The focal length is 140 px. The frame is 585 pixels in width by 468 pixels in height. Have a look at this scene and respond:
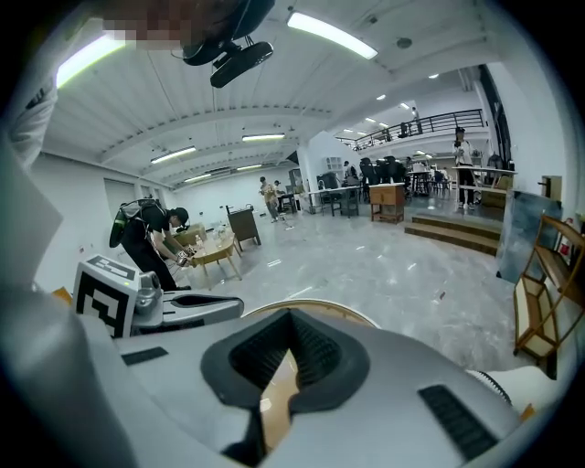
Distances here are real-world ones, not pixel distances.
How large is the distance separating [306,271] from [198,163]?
503.3 centimetres

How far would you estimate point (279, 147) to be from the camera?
4.413 m

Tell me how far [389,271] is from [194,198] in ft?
19.672

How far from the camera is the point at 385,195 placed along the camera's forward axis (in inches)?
87.61

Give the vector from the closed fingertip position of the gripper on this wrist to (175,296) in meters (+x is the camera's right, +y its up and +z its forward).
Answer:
(-0.149, -0.023, 0.037)

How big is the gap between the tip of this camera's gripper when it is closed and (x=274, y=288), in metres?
1.316

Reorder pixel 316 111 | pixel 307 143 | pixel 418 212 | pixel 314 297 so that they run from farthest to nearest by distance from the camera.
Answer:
pixel 307 143 → pixel 316 111 → pixel 418 212 → pixel 314 297

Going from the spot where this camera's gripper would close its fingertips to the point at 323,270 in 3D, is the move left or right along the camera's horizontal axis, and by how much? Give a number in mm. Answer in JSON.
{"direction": "right", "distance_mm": 344}

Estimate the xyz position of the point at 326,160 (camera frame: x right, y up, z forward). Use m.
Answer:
(1.248, 2.852, 4.530)

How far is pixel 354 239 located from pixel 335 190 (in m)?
1.871

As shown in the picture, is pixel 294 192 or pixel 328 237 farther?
pixel 294 192

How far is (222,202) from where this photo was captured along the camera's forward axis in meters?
4.780

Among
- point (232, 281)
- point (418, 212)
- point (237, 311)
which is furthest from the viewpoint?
point (418, 212)

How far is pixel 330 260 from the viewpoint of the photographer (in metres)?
1.606

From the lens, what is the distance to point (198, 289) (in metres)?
1.510

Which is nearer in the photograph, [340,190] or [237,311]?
[237,311]

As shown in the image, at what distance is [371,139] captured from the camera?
13.415 feet

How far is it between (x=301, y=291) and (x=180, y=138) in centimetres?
401.6

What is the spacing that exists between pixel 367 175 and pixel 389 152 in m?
2.533

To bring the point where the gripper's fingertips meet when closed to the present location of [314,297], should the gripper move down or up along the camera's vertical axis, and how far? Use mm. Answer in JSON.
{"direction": "down", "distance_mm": 436}

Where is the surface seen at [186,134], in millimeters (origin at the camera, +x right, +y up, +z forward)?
(-2388, 2372, 2238)

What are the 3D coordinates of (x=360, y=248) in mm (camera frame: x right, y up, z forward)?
(910, -119, 1730)

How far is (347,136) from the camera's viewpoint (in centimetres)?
435.2

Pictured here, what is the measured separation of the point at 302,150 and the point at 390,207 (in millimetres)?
3521

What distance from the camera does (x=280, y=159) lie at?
494.0 centimetres

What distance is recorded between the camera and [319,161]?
176.24 inches

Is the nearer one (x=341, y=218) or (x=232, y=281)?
(x=232, y=281)
